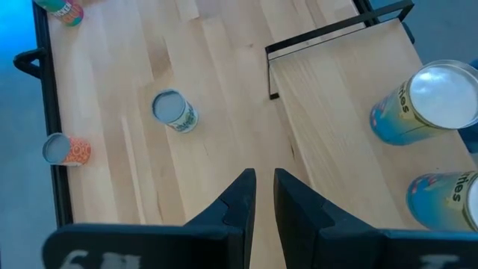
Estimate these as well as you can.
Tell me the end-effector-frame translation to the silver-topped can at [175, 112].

left by 13.1 cm, down by 5.4 cm and forward by 33.2 cm

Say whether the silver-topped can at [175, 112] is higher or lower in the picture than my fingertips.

higher

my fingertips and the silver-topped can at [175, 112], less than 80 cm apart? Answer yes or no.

yes

